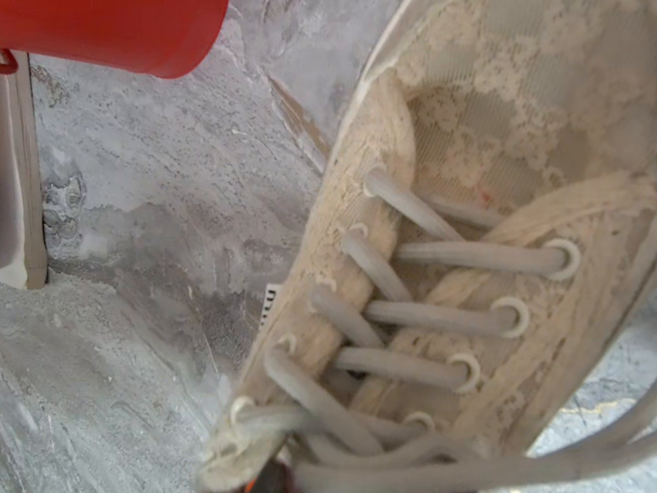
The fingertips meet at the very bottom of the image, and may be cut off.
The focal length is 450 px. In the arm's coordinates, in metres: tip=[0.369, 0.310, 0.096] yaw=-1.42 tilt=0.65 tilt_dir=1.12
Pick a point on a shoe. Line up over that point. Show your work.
Shoe: pixel (550, 109)
Where the gripper would land: (485, 360)
Error right in the picture: about 0.024 m
Error up in the picture: about 0.078 m
Picture right, in the arm's axes = (cos(yaw), sin(yaw)) = (cos(-1.42), sin(-1.42)) = (0.150, -0.989)
Picture up, in the arm's axes = (-sin(yaw), cos(yaw)) = (0.989, 0.150)
Move = error right * picture right + error up * picture up = 0.024 * (0.150, -0.989) + 0.078 * (0.989, 0.150) = (0.081, -0.012) m
Target = tip + move = (0.369, 0.310) + (0.081, -0.012) = (0.450, 0.298) m
Length of the move = sqrt(0.081^2 + (-0.012)^2) = 0.082 m
Lined up to begin with (within 0.02 m)? 0.082 >= 0.02, so no
